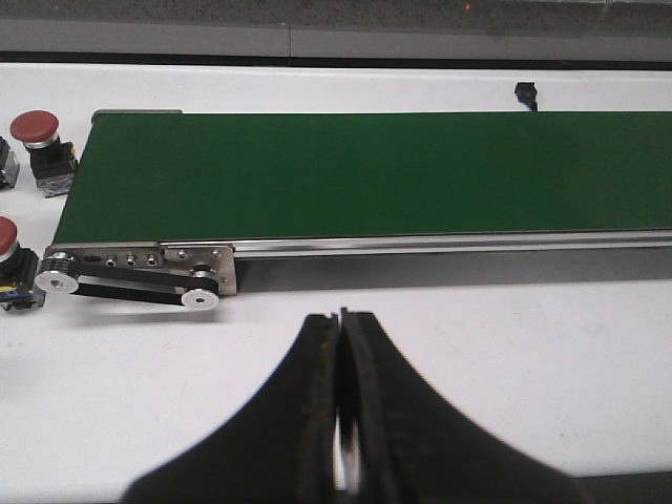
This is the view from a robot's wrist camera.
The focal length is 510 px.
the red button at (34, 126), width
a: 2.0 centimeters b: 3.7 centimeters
b: 3.7 centimeters
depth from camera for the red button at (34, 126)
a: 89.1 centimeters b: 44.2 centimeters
b: 44.2 centimeters
